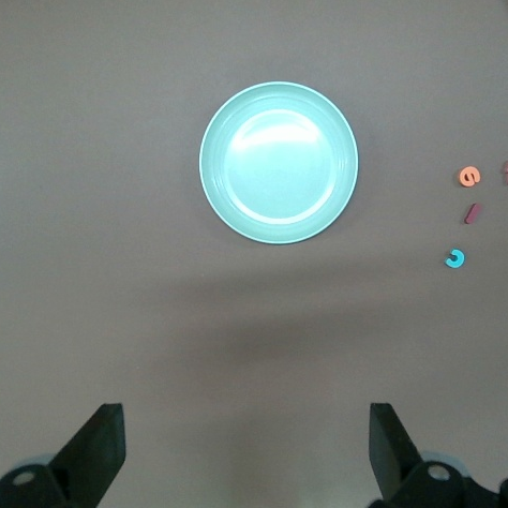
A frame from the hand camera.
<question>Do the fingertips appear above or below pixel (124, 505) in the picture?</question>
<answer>above</answer>
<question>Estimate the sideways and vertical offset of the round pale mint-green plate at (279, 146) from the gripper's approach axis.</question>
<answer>16 millimetres right, 169 millimetres up</answer>
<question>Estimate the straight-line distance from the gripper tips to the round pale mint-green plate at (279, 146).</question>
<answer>418 millimetres</answer>
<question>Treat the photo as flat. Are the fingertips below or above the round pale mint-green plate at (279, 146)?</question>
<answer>below</answer>
